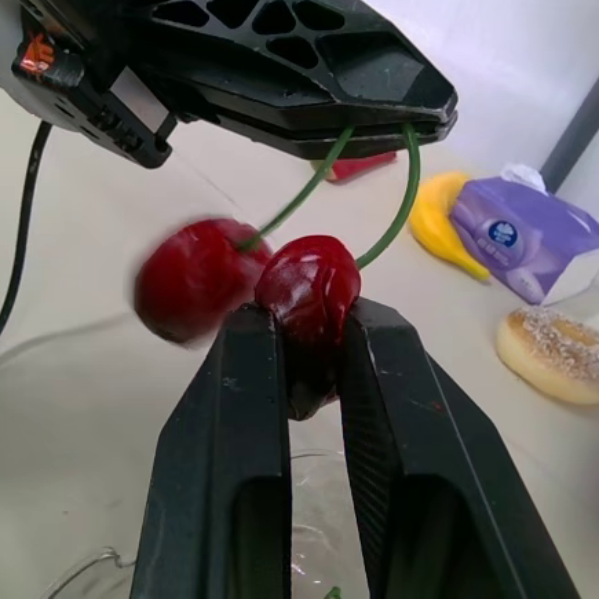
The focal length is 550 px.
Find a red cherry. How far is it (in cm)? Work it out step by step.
Pixel: (194, 278)
Opposite edges: (145, 322), (255, 230)
Size in pixels = sqrt((255 - 145)^2 + (322 - 230)^2) = 143 px
Physical size: about 2.8 cm
Distance = focal length * physical size / size in pixels = 550 * 2.8 / 143 = 10.8 cm
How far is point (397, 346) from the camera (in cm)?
7.7
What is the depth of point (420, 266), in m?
0.477
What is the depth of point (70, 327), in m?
0.322
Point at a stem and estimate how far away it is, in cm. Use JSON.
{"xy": [412, 150], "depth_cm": 10.0}
